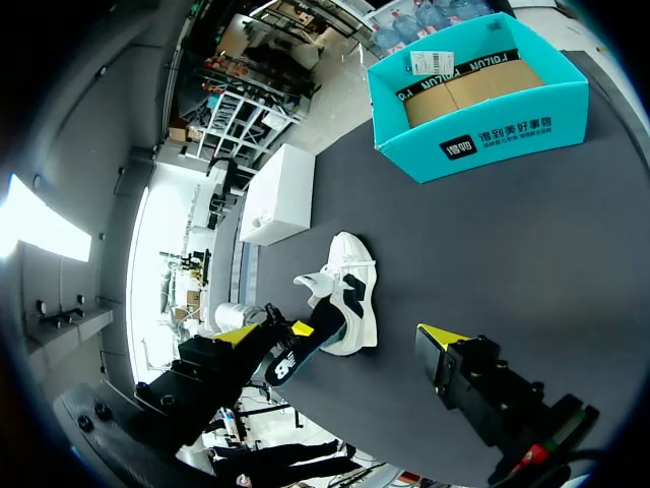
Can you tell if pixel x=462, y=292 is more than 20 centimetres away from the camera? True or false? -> true
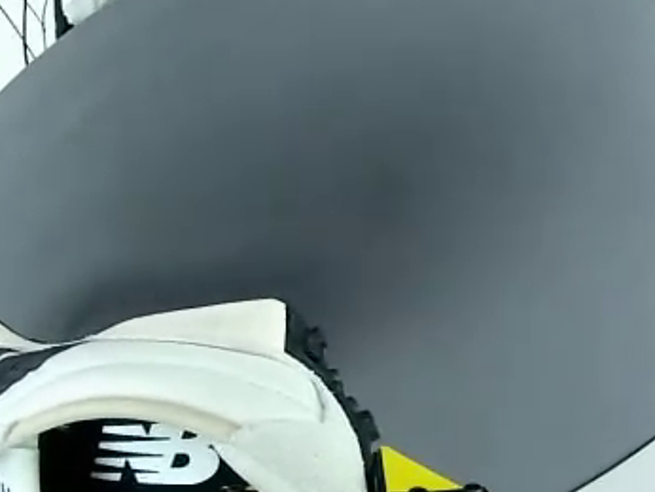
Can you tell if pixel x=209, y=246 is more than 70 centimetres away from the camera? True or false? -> false
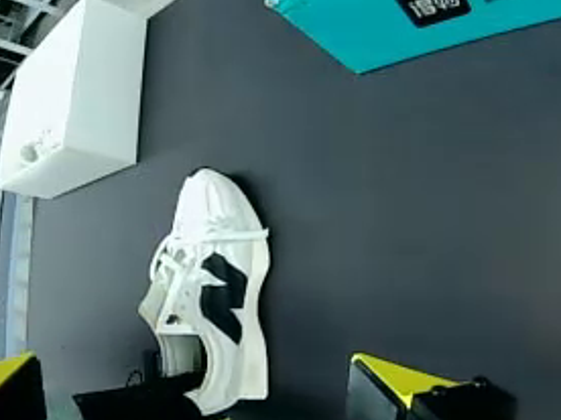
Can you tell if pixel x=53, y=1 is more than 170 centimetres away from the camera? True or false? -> true
